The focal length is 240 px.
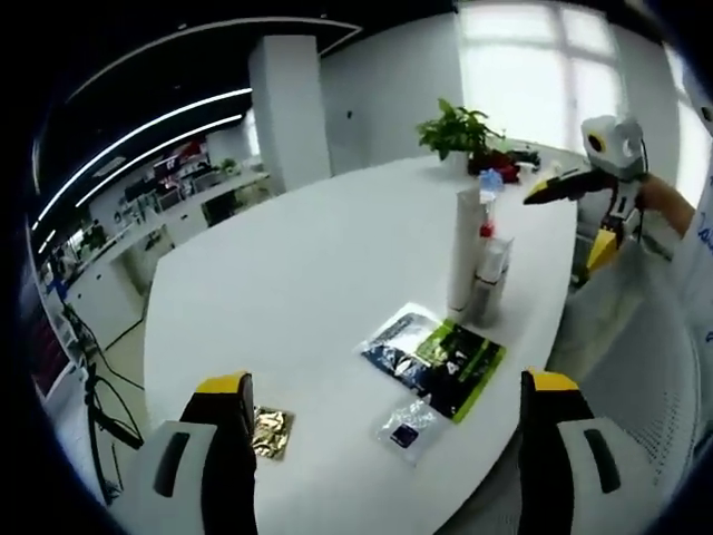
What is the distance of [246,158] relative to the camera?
4.073 metres

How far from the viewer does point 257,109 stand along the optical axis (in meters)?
2.026

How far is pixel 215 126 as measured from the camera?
130.81 inches

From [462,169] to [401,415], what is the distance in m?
1.083

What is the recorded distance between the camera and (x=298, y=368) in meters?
0.277

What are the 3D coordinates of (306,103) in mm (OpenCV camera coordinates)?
(-845, -2002, 2123)

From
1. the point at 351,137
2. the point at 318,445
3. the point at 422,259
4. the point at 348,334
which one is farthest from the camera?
the point at 351,137

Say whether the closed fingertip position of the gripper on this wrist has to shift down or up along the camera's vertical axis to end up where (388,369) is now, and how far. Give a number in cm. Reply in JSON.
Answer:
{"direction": "down", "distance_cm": 6.2}

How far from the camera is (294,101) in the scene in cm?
201.3

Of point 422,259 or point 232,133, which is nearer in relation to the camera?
point 422,259

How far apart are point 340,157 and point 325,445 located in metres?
3.561

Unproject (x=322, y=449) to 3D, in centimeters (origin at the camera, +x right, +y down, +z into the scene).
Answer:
(-5.8, 17.9, 18.9)

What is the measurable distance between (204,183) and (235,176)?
0.506 meters

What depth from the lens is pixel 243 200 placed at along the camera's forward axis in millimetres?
2660

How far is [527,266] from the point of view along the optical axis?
400mm

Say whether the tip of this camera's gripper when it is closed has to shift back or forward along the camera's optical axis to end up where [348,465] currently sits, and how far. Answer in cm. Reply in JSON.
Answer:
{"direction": "forward", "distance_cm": 5.0}

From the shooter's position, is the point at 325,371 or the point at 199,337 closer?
the point at 325,371

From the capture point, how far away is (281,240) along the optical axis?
23.77 inches

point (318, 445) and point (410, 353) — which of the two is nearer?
point (318, 445)

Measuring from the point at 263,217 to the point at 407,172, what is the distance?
0.748 m

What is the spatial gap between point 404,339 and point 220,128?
560.9 cm

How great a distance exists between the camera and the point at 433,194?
78.9cm

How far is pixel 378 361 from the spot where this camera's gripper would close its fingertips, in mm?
162

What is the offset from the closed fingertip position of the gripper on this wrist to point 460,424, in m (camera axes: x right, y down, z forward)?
(0.087, 0.104, 0.075)

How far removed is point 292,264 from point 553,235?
2.141 feet

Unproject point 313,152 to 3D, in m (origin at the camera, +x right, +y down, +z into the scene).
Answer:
(-0.806, -1.504, 2.538)

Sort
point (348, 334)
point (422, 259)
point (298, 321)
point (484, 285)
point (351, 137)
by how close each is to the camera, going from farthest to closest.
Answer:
point (351, 137) → point (422, 259) → point (298, 321) → point (348, 334) → point (484, 285)
